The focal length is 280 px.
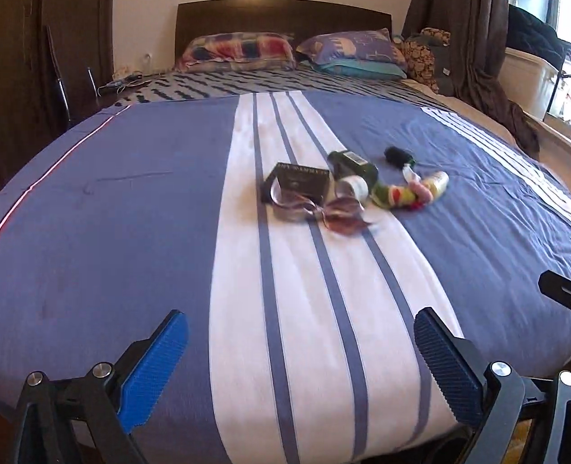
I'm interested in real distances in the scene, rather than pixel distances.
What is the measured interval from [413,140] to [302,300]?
506 mm

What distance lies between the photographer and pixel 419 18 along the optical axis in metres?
1.36

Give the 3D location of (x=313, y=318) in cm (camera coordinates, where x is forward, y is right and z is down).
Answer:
(20.1, 2.1, 6.5)

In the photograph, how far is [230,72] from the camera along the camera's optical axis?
126.9 cm

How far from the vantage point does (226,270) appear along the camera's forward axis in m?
0.24

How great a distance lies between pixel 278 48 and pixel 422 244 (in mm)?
1418

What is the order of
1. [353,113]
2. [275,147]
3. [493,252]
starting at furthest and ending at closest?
1. [353,113]
2. [275,147]
3. [493,252]

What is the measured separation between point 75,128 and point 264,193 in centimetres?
67.4

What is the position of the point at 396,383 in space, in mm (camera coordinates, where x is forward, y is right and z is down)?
(165, 77, 109)

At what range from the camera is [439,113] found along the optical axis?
852mm

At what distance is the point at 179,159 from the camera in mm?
413

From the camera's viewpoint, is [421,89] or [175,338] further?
[421,89]

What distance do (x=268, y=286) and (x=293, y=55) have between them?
144.3 centimetres

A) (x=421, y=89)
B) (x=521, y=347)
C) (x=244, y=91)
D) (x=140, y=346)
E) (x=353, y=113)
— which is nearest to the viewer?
(x=140, y=346)

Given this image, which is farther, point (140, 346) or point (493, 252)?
point (493, 252)

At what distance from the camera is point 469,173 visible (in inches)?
17.14

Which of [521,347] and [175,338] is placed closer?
[175,338]

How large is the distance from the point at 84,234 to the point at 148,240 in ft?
0.32

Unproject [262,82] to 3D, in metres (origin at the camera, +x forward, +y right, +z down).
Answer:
(1.016, -0.101, -0.608)

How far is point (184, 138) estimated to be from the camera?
1.609 ft

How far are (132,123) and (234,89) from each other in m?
0.46

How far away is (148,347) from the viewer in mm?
77

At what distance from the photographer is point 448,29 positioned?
116.3 cm
